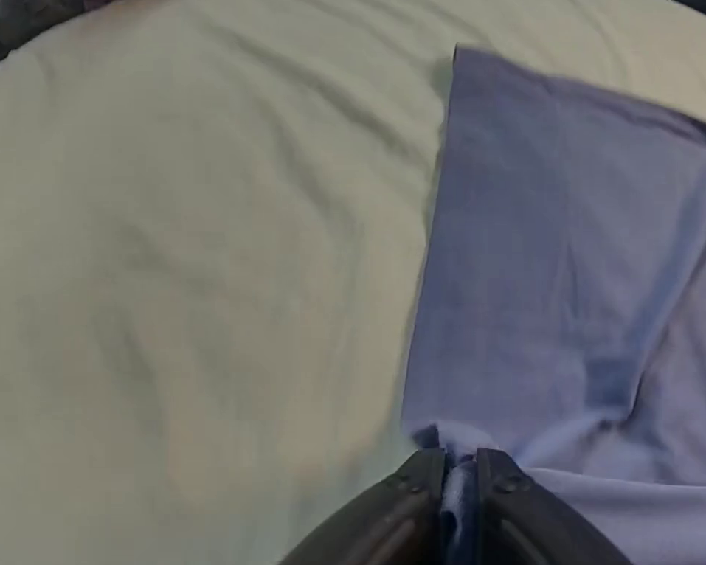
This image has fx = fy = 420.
Comparing the surface at (x=635, y=456) and the surface at (x=257, y=151), the more distant object is the surface at (x=257, y=151).
Comparing the surface at (x=389, y=517) and the surface at (x=262, y=349), the more distant object is the surface at (x=262, y=349).
Comparing the surface at (x=656, y=217) and the surface at (x=445, y=339), the more distant object is the surface at (x=656, y=217).
The surface at (x=611, y=28) sits 0.447 metres from the camera.
A straight line from the surface at (x=257, y=151) to the surface at (x=656, y=217) would be 0.310 metres long.
The direct distance between the surface at (x=262, y=349) and the surface at (x=635, y=456) works out to 0.214 metres.
